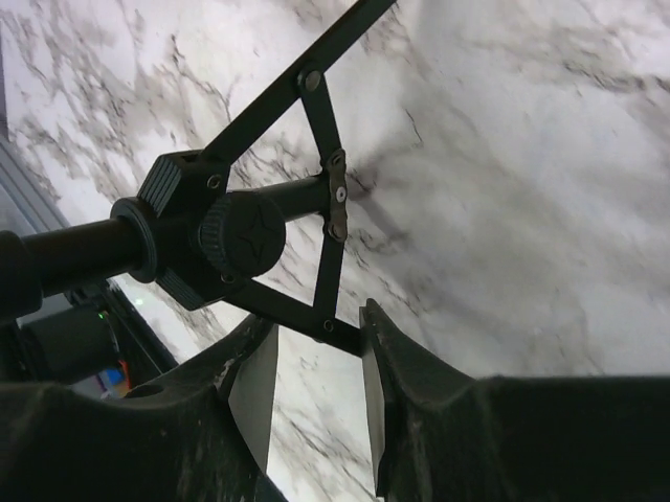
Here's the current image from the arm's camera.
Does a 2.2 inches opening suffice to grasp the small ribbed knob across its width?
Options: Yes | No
Yes
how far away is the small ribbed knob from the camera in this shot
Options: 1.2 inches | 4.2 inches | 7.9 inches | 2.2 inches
4.2 inches
